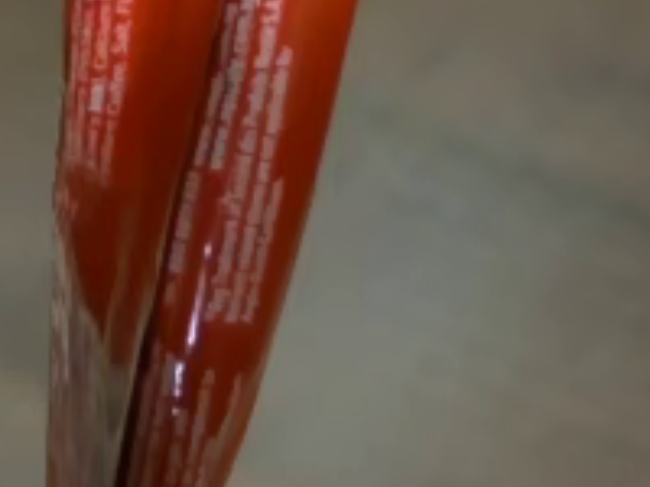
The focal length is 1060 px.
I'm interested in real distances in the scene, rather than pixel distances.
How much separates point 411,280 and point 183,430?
6.03 inches

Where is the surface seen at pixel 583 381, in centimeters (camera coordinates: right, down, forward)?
(5.3, 2.9, 23.6)

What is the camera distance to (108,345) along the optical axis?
8.4cm

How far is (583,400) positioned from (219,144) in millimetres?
173

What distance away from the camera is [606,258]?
0.241 metres

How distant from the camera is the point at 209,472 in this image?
8.3 cm

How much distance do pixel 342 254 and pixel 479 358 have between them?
0.036m

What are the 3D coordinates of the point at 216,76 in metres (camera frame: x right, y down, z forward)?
(-0.008, -0.012, 0.078)

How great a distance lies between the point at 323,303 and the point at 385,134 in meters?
0.040

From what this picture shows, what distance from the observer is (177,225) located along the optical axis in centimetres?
8.1

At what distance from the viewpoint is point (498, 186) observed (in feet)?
0.783

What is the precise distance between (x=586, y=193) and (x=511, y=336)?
1.42 inches

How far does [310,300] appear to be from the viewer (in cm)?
22.7

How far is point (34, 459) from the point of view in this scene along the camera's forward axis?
0.212m

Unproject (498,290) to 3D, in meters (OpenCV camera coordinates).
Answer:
(0.036, 0.010, 0.235)

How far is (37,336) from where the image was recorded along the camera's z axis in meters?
0.215

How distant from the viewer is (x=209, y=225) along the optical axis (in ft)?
0.263

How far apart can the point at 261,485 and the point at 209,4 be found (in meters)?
0.156
